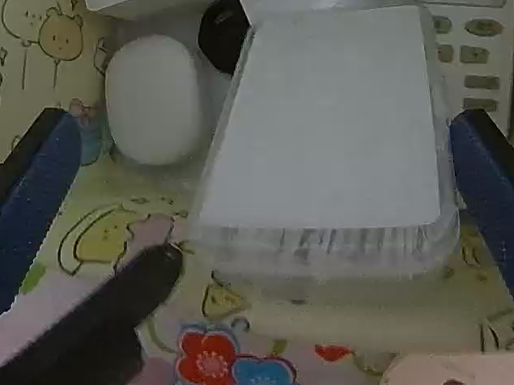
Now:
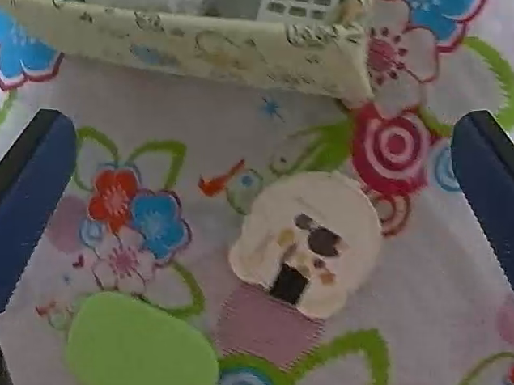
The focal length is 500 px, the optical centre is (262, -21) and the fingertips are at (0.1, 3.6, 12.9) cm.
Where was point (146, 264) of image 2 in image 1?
out of view
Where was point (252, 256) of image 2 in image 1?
out of view
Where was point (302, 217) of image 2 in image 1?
[450, 383]
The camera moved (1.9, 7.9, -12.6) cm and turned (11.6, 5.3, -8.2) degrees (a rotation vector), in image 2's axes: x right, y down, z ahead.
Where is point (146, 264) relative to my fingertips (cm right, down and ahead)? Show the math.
Match in image 1: out of view, so can't triangulate
Depth by eye ≈ 24.8 cm
Right of the camera ≈ -6.7 cm
Down from the camera ≈ 16.4 cm
Offset = (right, down, depth) - fingertips = (-6.7, 16.4, 24.8) - (0.1, 3.6, 12.9) = (-6.8, 12.8, 11.9) cm
Is that point where the fingertips would close? no
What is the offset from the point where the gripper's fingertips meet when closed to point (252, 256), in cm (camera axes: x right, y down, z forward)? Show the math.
Match in image 1: out of view, so can't triangulate
Depth by eye ≈ 23.5 cm
Right of the camera ≈ -0.6 cm
Down from the camera ≈ 14.7 cm
Offset = (right, down, depth) - fingertips = (-0.6, 14.7, 23.5) - (0.1, 3.6, 12.9) = (-0.7, 11.1, 10.6) cm
Is that point where the fingertips would close? no
